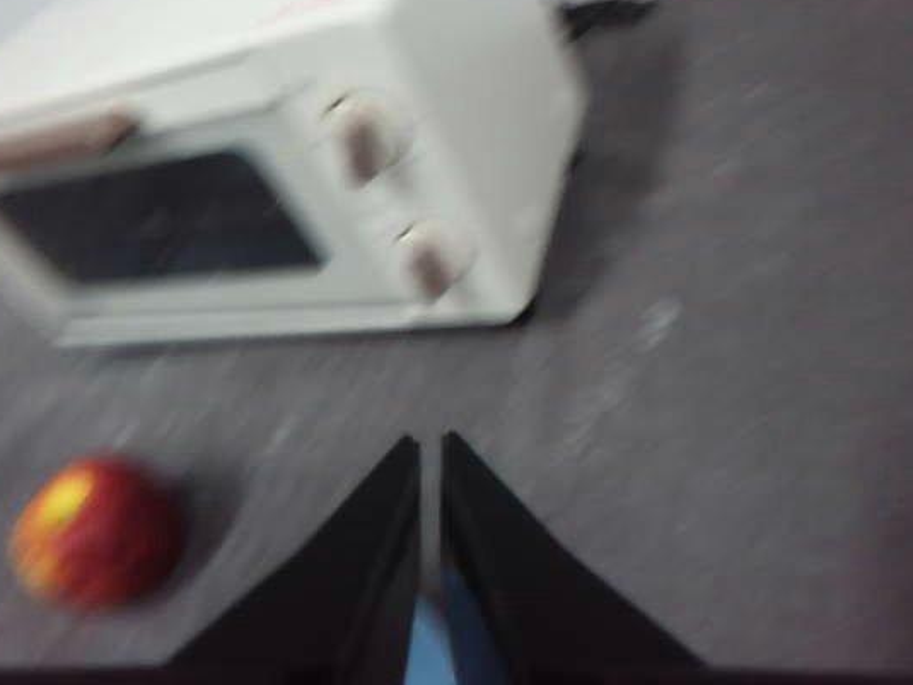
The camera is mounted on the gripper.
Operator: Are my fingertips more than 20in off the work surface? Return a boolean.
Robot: false
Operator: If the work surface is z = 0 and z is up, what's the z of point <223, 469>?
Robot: Its height is 0.0in.
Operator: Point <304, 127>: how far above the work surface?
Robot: It's 6.3in up.
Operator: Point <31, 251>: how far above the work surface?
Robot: It's 4.1in up.
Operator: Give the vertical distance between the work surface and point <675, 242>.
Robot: Its height is 0.0in.
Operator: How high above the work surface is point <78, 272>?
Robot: It's 3.3in up.
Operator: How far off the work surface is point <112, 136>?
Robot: Its height is 7.2in.
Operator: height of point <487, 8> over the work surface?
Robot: It's 6.0in up.
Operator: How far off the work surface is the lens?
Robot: It's 11.5in up.
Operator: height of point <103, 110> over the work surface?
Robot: It's 7.4in up.
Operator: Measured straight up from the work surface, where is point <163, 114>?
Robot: Its height is 7.0in.
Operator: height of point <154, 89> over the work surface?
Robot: Its height is 7.5in.
